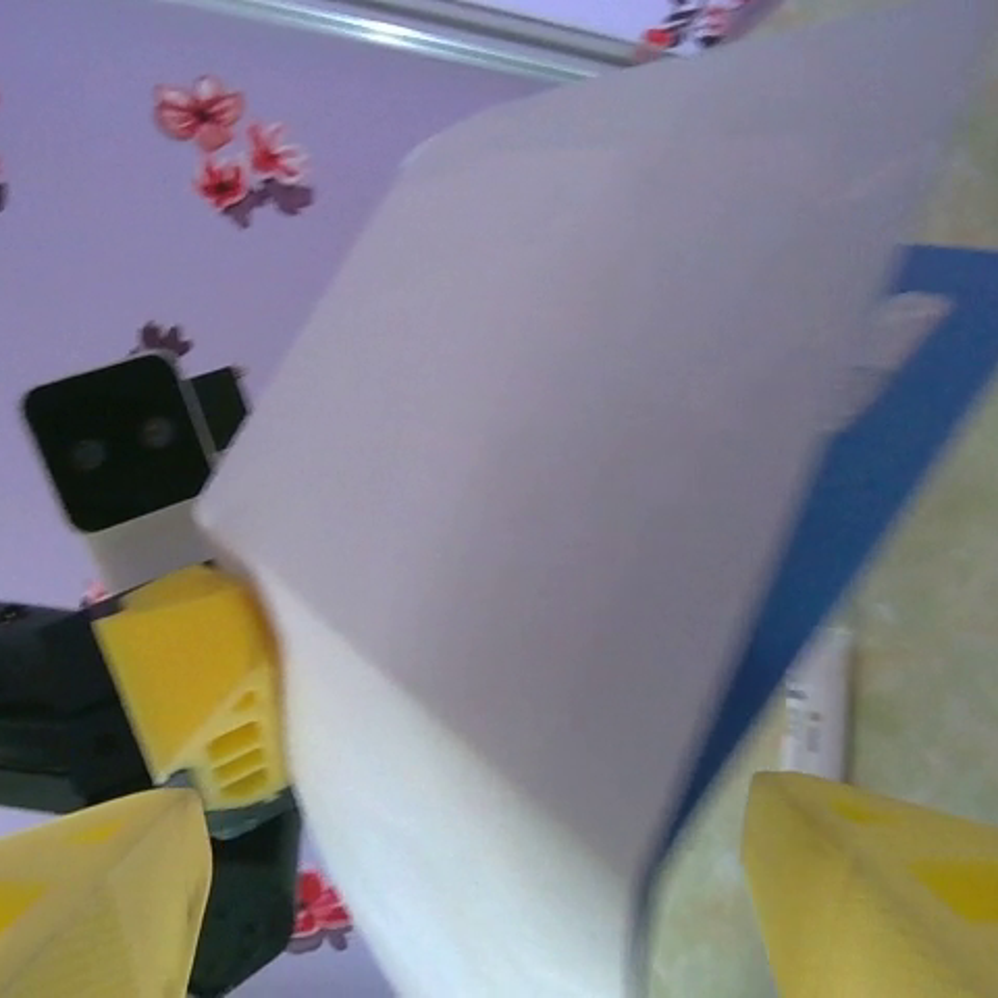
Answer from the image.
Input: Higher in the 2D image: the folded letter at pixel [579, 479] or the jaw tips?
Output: The folded letter at pixel [579, 479]
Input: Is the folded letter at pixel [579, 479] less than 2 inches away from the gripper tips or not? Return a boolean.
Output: True
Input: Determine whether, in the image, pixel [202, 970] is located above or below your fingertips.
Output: Below
